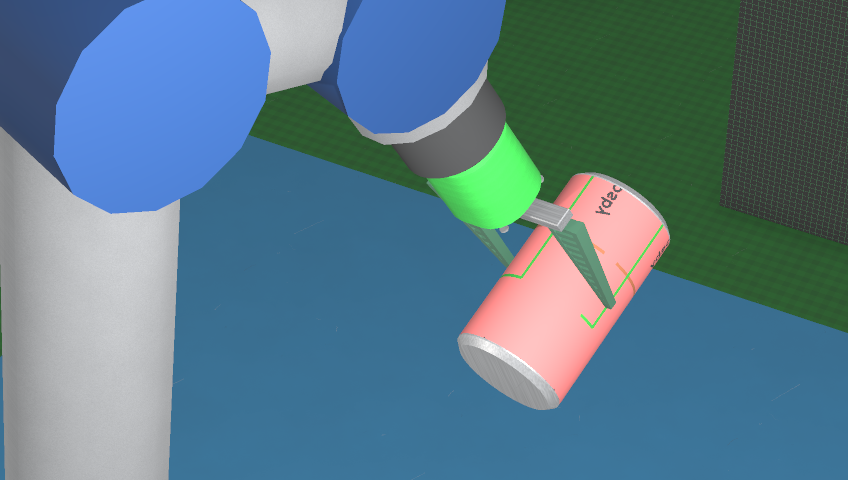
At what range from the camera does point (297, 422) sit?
1.516m

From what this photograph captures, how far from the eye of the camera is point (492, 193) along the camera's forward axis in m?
0.985

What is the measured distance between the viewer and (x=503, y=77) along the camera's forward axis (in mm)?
3164

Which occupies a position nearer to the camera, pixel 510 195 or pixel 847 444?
pixel 510 195

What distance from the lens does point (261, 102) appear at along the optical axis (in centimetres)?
77.5

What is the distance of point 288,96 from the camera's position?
3.138 metres

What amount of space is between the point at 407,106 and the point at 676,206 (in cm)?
205.1

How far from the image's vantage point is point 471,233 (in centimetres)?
168.0

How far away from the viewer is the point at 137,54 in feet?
2.362

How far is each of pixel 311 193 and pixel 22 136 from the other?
982mm

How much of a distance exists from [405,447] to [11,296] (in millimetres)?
707

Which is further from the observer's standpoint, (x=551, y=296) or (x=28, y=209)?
(x=551, y=296)

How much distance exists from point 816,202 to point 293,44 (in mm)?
2086

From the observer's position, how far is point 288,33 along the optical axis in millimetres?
817

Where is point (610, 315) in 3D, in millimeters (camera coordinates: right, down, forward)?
(101, 41, 1064)

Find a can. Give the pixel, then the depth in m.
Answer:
(555,298), 1.046 m

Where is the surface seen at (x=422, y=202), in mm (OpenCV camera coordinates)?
(-1, -33, 1712)

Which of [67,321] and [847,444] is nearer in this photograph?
[67,321]
